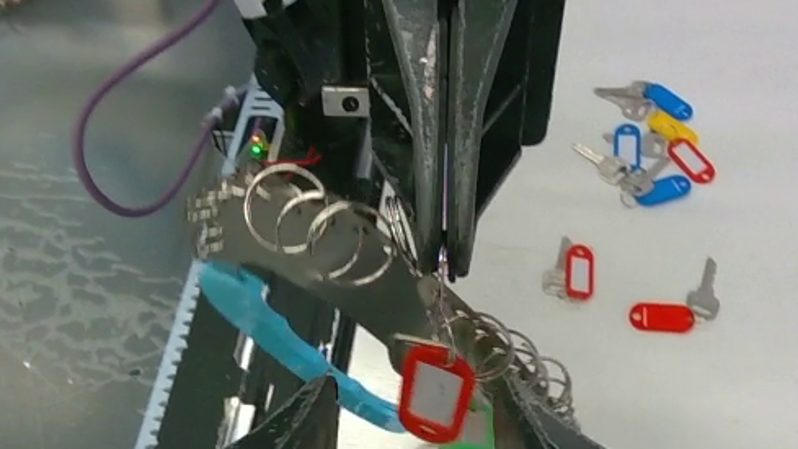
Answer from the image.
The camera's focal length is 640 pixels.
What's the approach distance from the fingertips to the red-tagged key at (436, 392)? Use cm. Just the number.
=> 1.1
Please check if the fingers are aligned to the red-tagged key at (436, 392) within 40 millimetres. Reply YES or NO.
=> YES
